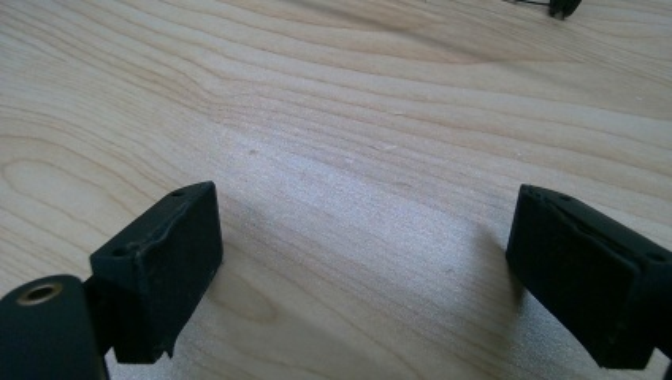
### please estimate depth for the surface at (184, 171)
0.112 m

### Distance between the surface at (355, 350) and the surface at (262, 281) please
0.031 m

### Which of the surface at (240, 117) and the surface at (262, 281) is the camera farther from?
The surface at (240, 117)

